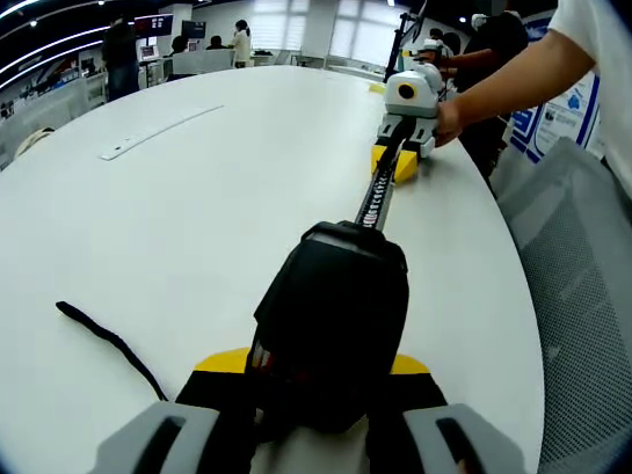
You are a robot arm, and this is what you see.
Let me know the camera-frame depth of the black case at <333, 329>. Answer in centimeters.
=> 6.4 cm
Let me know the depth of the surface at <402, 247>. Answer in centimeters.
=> 20.7 cm
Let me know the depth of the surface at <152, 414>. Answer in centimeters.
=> 4.6 cm
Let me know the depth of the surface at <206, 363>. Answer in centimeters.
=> 8.6 cm
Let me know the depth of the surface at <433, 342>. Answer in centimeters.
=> 14.2 cm
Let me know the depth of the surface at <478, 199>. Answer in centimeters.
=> 31.9 cm
